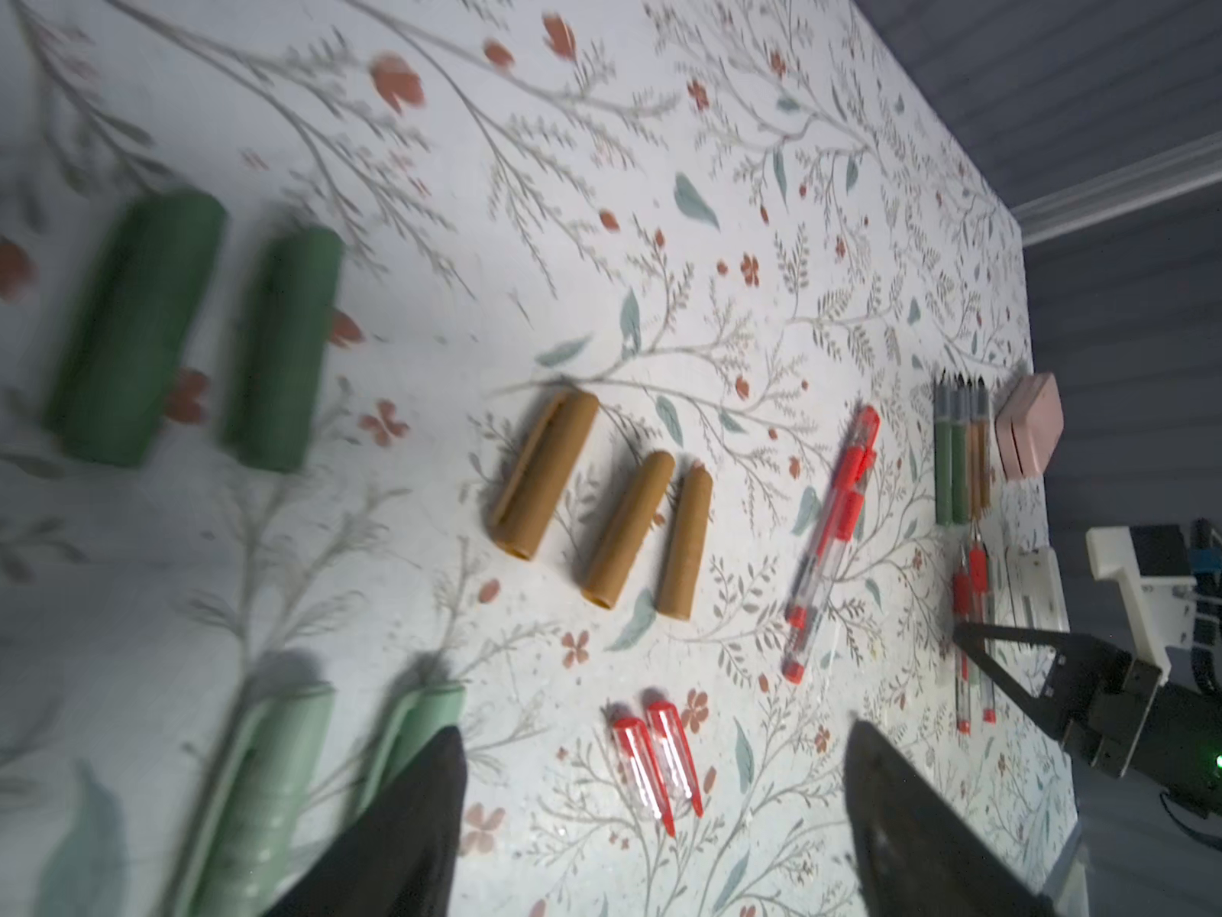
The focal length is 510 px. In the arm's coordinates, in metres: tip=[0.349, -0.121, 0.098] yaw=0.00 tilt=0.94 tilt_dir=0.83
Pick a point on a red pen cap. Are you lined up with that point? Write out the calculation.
Red pen cap: at (669, 740)
Spot straight below the gripper: (470, 676)
Gap right in the picture ≈ 0.077 m
Gap up in the picture ≈ -0.032 m
Picture right, in the arm's axes = (cos(yaw), sin(yaw)) = (cos(0.00), sin(0.00)) = (1.000, 0.000)
Picture up, in the arm's axes = (-sin(yaw), cos(yaw)) = (0.000, 1.000)
Move = gap right × picture right + gap up × picture up = 0.077 × (1.000, 0.000) + (-0.032) × (0.000, 1.000) = (0.077, -0.032) m
Goal = tip + move = (0.349, -0.121) + (0.077, -0.032) = (0.426, -0.153) m
Length of the move = √(0.077² + (-0.032)²) = 0.083 m
Lined up (within 0.02 m)? 0.083 ≥ 0.02, so no
